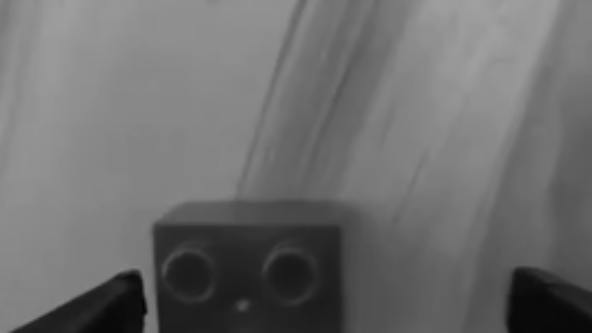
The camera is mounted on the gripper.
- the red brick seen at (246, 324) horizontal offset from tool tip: 0.6 inches to the left
